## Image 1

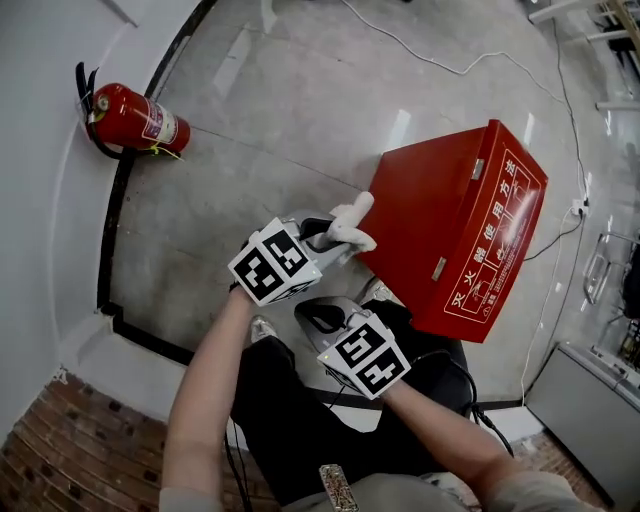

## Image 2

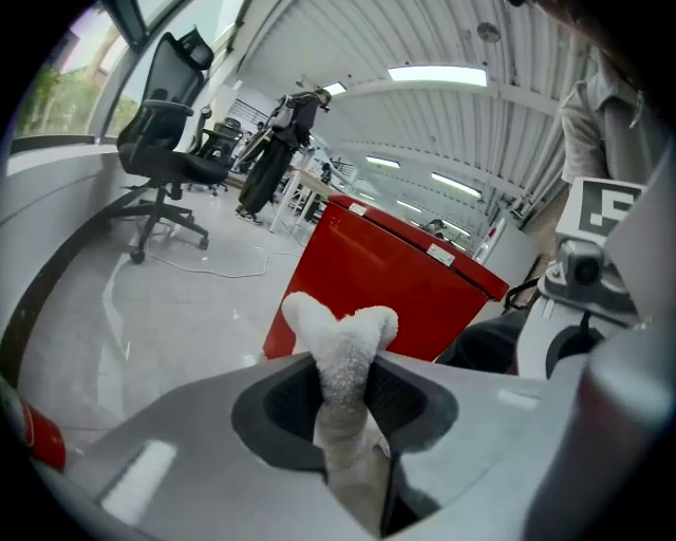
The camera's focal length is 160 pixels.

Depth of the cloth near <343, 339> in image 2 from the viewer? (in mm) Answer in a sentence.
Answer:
Seen from the camera, the cloth near <343, 339> in image 2 lies at a depth of 83 mm.
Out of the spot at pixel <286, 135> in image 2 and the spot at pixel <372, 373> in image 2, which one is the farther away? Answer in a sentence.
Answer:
Looking at the spot at pixel <286, 135> in image 2 and the spot at pixel <372, 373> in image 2, the one further back is the spot at pixel <286, 135> in image 2.
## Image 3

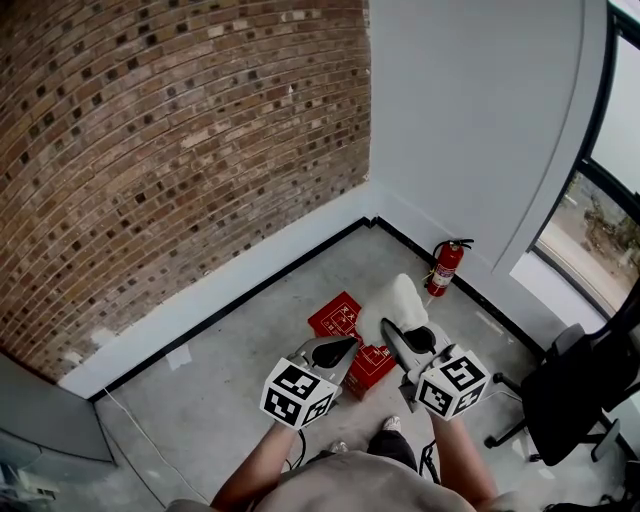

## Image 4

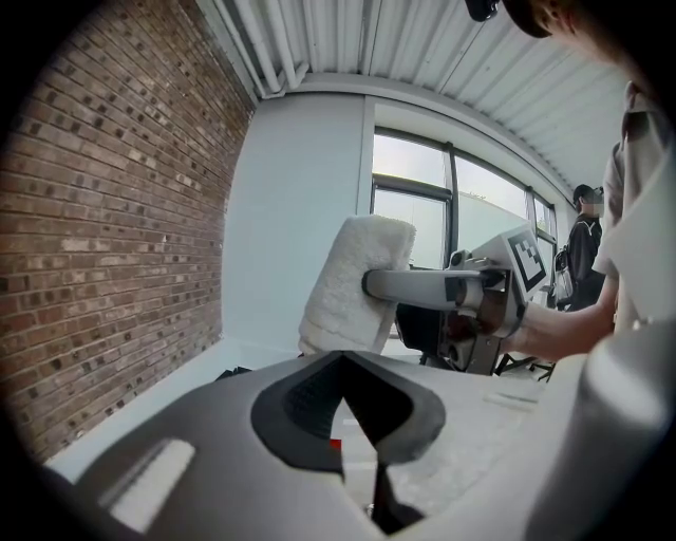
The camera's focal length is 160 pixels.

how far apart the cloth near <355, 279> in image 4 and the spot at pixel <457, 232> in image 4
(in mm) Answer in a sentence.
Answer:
The estimated distance from the spot at pixel <457, 232> in image 4 to the cloth near <355, 279> in image 4 is 1760 mm.
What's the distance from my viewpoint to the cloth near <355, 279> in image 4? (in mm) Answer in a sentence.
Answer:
Along the camera's viewing axis, the cloth near <355, 279> in image 4 is 146 mm out.
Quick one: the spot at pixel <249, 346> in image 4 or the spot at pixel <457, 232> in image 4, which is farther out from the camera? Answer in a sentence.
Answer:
From the camera's viewpoint, the farther of the spot at pixel <457, 232> in image 4 and the spot at pixel <249, 346> in image 4 is the spot at pixel <457, 232> in image 4.
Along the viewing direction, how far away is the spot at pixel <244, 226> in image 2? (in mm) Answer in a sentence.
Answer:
Relative to the camera, the spot at pixel <244, 226> in image 2 sits at a depth of 1396 mm.
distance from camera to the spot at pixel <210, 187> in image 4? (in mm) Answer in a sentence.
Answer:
From where the picture was taken, the spot at pixel <210, 187> in image 4 is about 865 mm away.
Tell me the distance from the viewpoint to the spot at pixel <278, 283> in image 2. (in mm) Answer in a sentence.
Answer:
Seen from the camera, the spot at pixel <278, 283> in image 2 lies at a depth of 899 mm.
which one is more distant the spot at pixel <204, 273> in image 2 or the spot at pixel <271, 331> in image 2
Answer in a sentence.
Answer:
Comparing how far the spot at pixel <204, 273> in image 2 and the spot at pixel <271, 331> in image 2 are from the camera, the farther is the spot at pixel <204, 273> in image 2.
